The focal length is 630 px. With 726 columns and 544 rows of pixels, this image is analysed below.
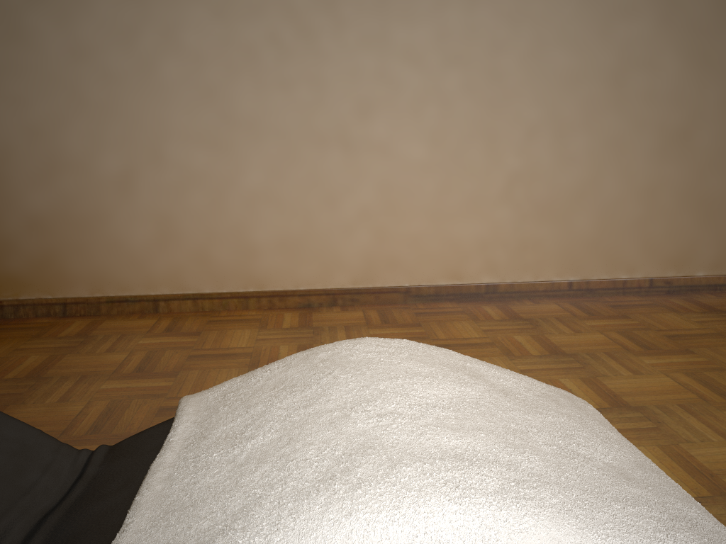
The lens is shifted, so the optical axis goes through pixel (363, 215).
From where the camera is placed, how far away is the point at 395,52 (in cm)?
325

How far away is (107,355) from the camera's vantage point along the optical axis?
2629 mm

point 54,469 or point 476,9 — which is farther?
point 476,9

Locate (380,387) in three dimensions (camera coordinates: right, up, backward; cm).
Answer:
(3, -26, -94)

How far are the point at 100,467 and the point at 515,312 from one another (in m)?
2.48

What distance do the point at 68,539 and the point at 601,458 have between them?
75 centimetres

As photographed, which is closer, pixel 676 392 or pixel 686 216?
pixel 676 392

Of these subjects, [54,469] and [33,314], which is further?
[33,314]

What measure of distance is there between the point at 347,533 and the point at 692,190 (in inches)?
135

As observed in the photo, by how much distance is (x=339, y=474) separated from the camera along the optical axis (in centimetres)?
71

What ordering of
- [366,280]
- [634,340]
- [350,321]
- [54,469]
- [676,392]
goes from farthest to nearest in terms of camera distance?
[366,280] > [350,321] > [634,340] > [676,392] > [54,469]

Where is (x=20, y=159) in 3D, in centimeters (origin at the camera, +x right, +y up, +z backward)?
(-172, 28, -315)

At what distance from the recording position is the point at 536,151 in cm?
338

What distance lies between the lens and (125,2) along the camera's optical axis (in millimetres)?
3105

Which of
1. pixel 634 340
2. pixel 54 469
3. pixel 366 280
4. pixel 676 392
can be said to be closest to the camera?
pixel 54 469

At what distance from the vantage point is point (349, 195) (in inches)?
131

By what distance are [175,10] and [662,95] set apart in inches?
103

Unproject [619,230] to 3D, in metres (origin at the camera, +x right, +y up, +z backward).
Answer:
(1.42, -0.08, -3.48)

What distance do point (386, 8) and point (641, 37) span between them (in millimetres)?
1388

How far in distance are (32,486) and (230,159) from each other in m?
2.35

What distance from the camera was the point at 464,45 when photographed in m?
3.28

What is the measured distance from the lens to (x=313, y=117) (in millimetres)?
3255

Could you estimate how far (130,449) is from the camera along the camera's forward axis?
1.08 metres
